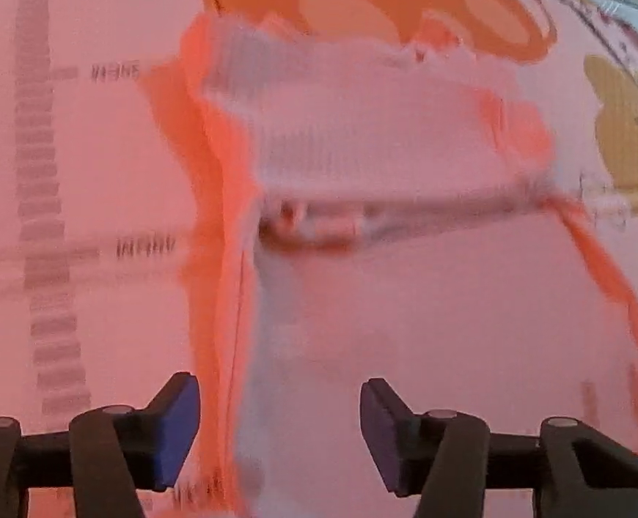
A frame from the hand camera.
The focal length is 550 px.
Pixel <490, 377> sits 25.7cm from the camera.
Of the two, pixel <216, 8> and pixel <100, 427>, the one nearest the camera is pixel <100, 427>.
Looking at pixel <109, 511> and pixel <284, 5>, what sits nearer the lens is pixel <109, 511>.
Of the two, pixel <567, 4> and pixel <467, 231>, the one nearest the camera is pixel <467, 231>.
